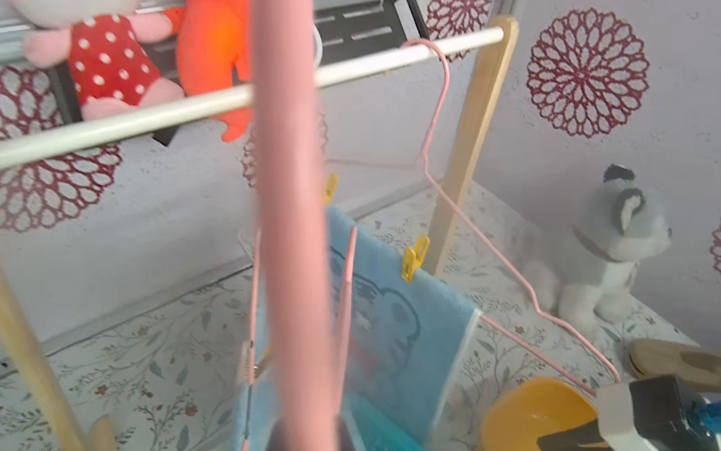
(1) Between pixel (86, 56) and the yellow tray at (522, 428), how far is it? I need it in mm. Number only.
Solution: 653
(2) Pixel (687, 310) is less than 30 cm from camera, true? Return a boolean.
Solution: False
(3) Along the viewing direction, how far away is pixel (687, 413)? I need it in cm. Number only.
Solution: 26.3
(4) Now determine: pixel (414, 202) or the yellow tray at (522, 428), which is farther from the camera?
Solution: pixel (414, 202)
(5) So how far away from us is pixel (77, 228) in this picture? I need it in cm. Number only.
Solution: 56.6
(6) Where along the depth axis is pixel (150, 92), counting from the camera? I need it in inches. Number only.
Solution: 15.9
